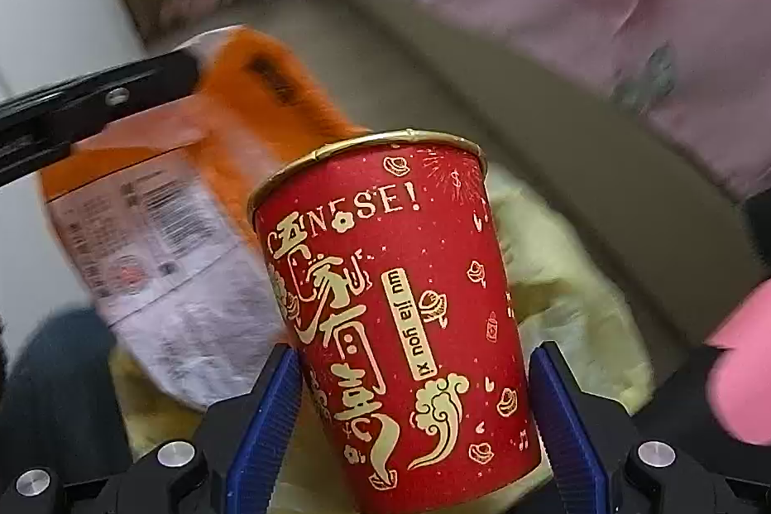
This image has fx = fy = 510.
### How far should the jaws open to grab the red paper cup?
2.0 inches

